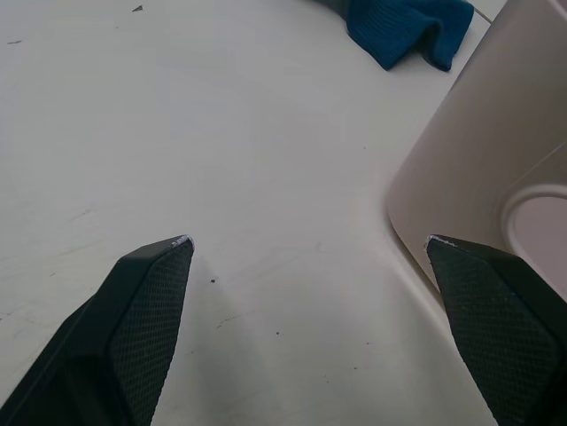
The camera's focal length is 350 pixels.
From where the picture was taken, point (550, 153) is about 82mm away.
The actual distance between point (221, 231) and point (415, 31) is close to 178mm.
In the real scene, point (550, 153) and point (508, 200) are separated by 19mm, point to point.
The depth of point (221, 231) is 147mm.
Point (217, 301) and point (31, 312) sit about 65mm from each other.
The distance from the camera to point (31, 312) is 120mm.
